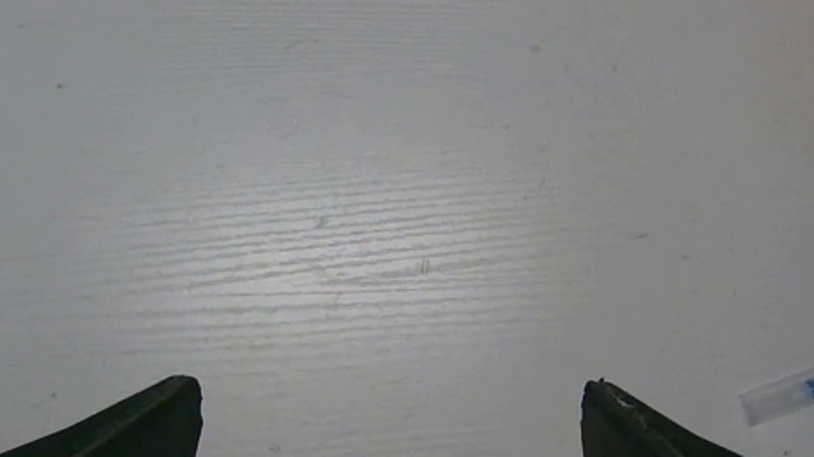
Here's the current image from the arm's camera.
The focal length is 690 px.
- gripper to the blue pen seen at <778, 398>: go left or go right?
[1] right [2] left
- 1
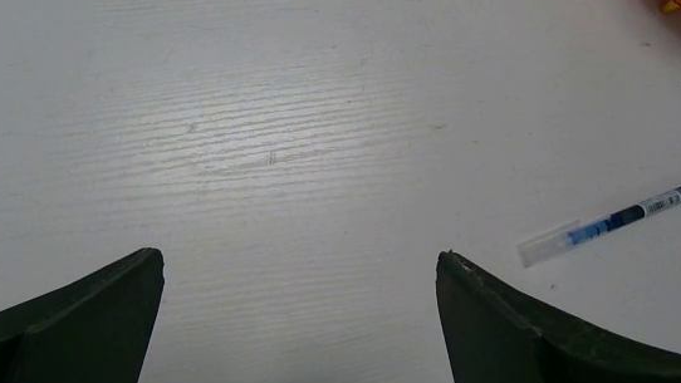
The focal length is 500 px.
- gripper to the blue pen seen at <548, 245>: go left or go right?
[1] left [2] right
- 2
